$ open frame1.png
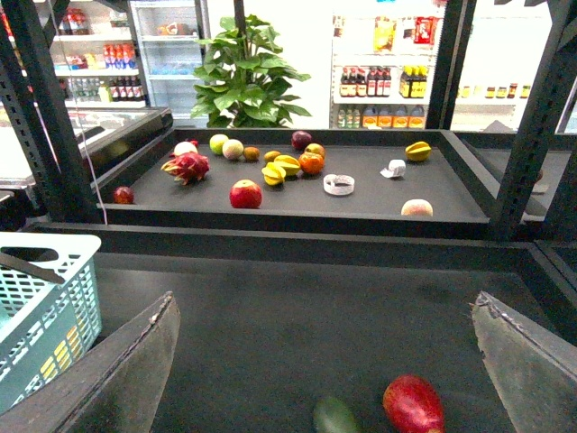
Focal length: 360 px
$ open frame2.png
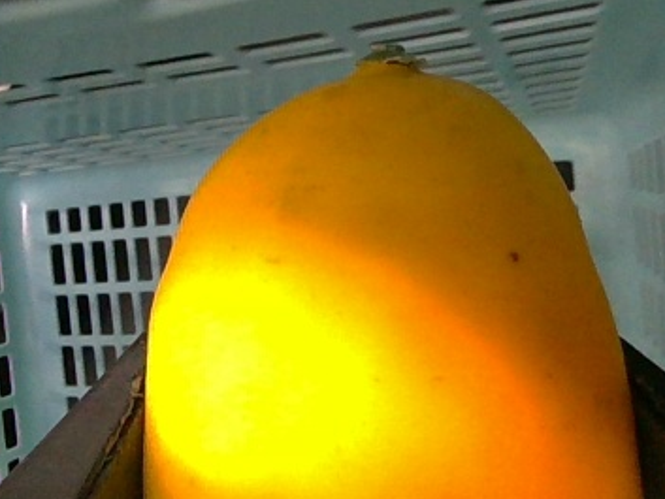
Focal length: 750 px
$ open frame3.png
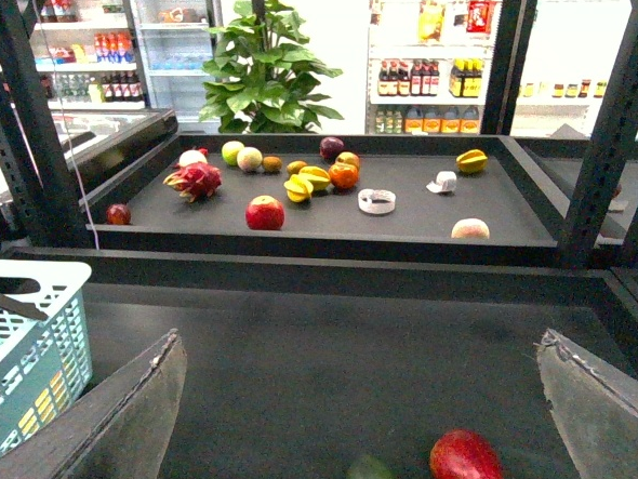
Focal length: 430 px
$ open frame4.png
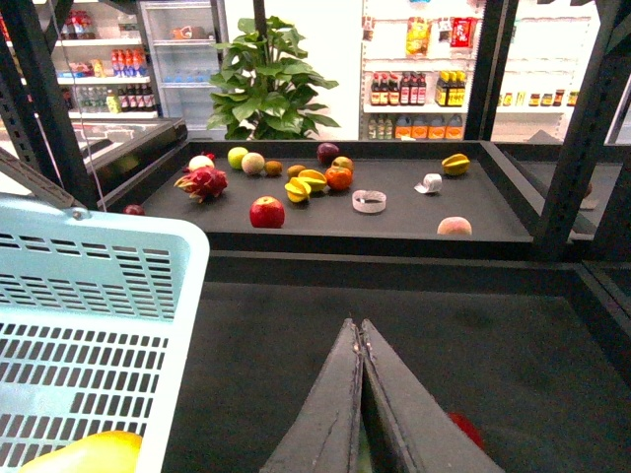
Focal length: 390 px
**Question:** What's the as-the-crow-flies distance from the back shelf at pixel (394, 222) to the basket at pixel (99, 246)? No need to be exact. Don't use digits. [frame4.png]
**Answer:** seventy-eight centimetres

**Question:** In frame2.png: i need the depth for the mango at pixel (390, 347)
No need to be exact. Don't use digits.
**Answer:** seven centimetres

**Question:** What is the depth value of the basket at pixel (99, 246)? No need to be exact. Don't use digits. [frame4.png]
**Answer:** forty-two centimetres

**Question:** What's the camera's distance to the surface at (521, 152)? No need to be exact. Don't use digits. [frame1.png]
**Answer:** seventy-two centimetres

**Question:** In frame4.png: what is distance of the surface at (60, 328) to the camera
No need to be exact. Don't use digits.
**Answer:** fifty centimetres

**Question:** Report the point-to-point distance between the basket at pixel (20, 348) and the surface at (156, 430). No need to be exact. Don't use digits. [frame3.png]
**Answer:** forty-eight centimetres

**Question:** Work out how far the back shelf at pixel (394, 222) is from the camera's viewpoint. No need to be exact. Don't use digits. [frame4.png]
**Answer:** one hundred six centimetres

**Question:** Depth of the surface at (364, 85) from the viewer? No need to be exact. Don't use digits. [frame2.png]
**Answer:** nine centimetres

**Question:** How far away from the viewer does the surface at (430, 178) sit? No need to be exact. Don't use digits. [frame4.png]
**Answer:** one hundred eighteen centimetres

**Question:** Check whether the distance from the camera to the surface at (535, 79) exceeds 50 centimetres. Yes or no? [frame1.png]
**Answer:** yes

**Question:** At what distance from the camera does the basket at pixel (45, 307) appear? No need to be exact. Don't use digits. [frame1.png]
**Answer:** forty-eight centimetres

